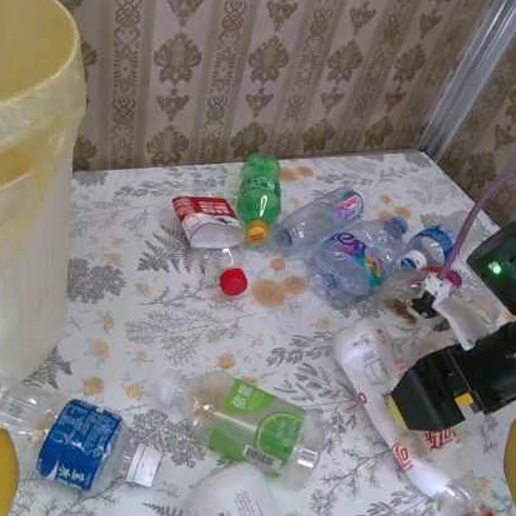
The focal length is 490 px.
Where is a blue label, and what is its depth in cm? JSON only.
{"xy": [78, 442], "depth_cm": 37.7}
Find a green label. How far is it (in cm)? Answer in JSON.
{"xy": [259, 425], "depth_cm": 42.6}
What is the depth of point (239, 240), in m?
0.638
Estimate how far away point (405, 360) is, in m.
0.586
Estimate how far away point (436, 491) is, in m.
0.458
